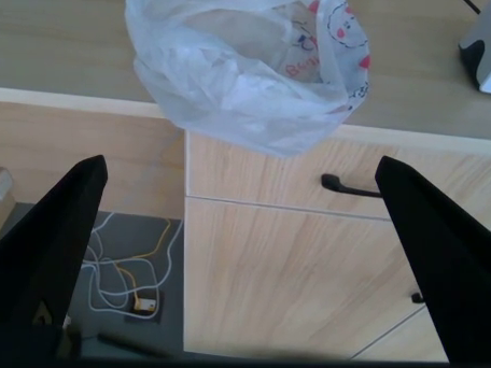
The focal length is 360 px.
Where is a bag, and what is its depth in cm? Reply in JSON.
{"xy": [220, 83], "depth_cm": 28.2}
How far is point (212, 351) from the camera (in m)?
0.996
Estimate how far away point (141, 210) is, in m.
1.322
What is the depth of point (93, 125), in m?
1.025
